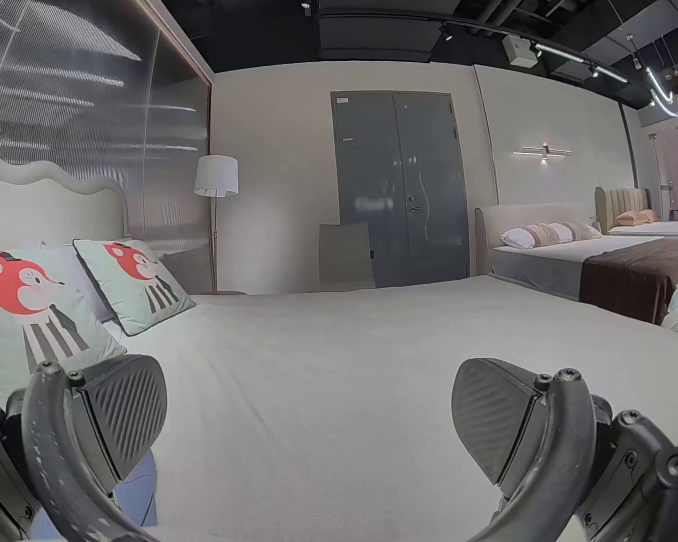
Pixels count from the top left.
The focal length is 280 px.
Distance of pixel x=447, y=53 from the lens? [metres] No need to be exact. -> Maybe 2.67 m.
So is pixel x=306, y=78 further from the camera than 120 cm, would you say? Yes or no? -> Yes.
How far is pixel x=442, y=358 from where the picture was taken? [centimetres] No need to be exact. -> I'd say 60 cm.
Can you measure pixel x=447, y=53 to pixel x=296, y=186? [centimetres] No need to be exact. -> Estimated: 262 cm.
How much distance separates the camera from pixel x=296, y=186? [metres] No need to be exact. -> It's 2.77 m away.
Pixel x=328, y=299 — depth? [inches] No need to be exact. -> Approximately 48 in.
